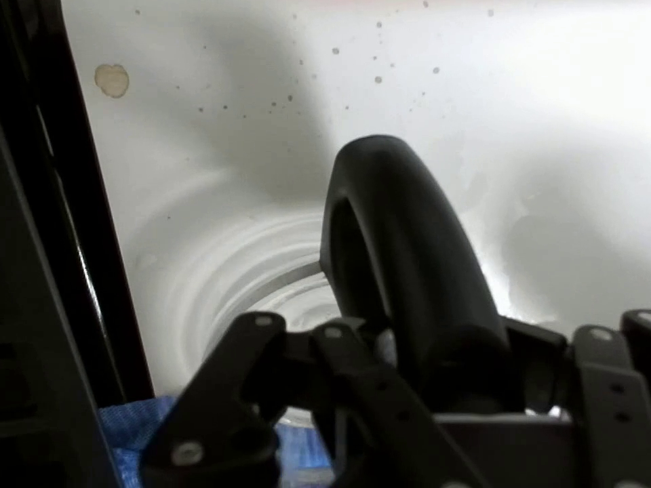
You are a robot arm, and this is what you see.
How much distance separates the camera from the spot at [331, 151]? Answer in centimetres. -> 22.1
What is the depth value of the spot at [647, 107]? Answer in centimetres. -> 23.7
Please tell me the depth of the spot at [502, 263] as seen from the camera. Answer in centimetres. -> 26.8
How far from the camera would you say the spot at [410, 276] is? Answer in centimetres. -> 12.4
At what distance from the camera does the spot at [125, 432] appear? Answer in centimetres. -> 27.1
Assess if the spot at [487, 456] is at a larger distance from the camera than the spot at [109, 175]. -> no
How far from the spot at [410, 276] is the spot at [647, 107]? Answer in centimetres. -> 18.9
